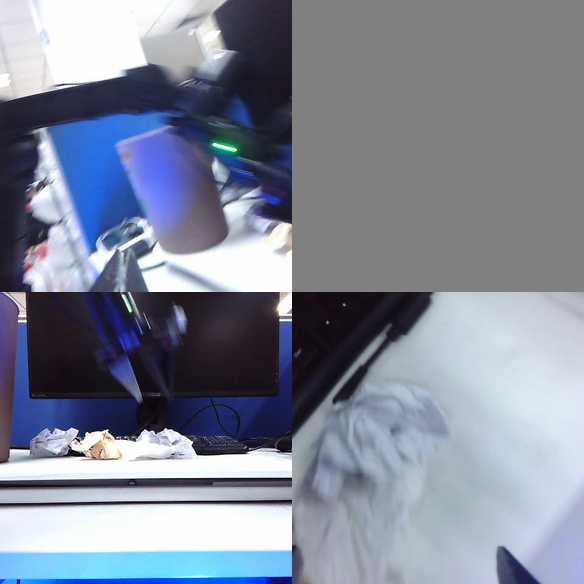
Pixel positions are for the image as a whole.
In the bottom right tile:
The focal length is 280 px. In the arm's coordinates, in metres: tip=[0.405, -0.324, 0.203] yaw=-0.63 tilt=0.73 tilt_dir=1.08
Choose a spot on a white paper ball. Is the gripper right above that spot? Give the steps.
White paper ball: at (372, 473)
Where the gripper would land: (427, 524)
Offset right in the picture ≈ -0.040 m
Offset up in the picture ≈ 0.034 m
Picture right, in the arm's axes = (cos(yaw), sin(yaw)) = (cos(-0.63), sin(-0.63)) = (0.808, -0.589)
Picture up, in the arm's axes = (-sin(yaw), cos(yaw)) = (0.589, 0.808)
Move = offset right × picture right + offset up × picture up = -0.040 × (0.808, -0.589) + 0.034 × (0.589, 0.808) = (-0.012, 0.051) m
Target = tip + move = (0.405, -0.324) + (-0.012, 0.051) = (0.393, -0.273) m
Length of the move = √((-0.012)² + 0.051²) = 0.052 m
Lined up (within 0.02 m)? 0.052 ≥ 0.02, so no
